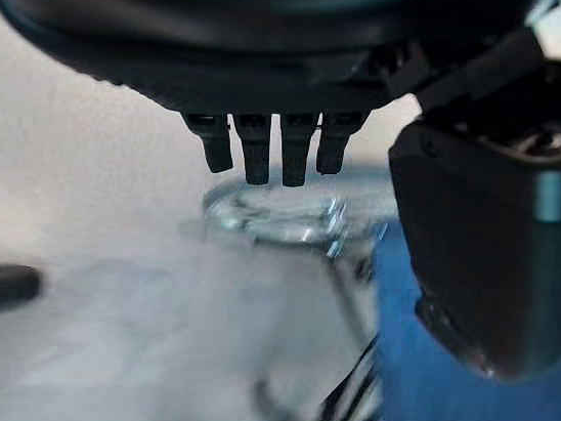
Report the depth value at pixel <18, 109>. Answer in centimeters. 46.0
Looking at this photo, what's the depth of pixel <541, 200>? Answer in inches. 1.8
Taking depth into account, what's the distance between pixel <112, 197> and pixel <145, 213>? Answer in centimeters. 5.7
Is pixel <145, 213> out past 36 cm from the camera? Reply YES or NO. YES
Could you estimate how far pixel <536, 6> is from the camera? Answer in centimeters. 4.9
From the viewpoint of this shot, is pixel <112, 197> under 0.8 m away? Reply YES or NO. YES
